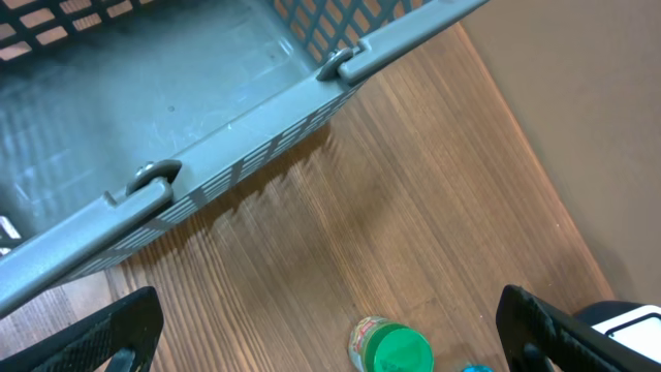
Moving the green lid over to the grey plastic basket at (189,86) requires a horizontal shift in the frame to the left.
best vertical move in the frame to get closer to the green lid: down
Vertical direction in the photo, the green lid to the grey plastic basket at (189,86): up.
